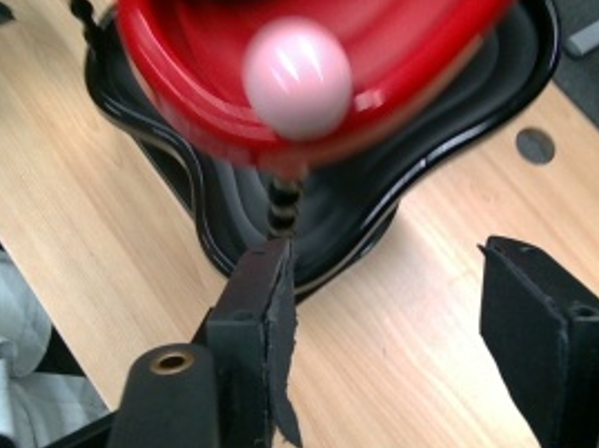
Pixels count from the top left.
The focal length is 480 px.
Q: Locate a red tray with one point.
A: (212, 96)
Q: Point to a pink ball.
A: (297, 76)
